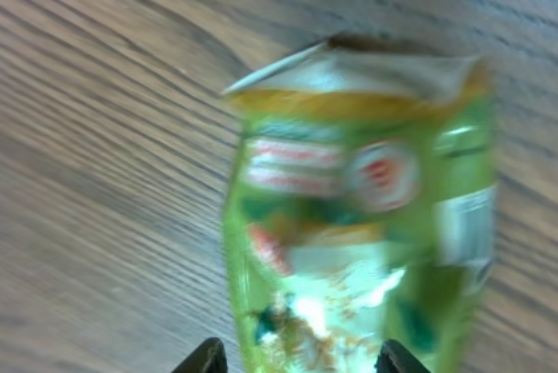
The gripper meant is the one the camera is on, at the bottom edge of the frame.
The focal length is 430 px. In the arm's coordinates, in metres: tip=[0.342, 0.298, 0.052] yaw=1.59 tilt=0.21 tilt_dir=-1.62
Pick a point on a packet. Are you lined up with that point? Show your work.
Packet: pixel (358, 218)
Where the gripper would land: (314, 308)
Gap right in the picture ≈ 0.009 m
Gap up in the picture ≈ 0.023 m
Picture right, in the arm's axes = (cos(yaw), sin(yaw)) = (cos(1.59), sin(1.59)) = (-0.019, 1.000)
Picture up, in the arm's axes = (-sin(yaw), cos(yaw)) = (-1.000, -0.019)
Move = gap right × picture right + gap up × picture up = 0.009 × (-0.019, 1.000) + 0.023 × (-1.000, -0.019) = (-0.023, 0.009) m
Target = tip + move = (0.342, 0.298) + (-0.023, 0.009) = (0.319, 0.307) m
Distance to move = √((-0.023)² + 0.009²) = 0.025 m
Lined up (within 0.02 m)? 0.025 ≥ 0.02, so no
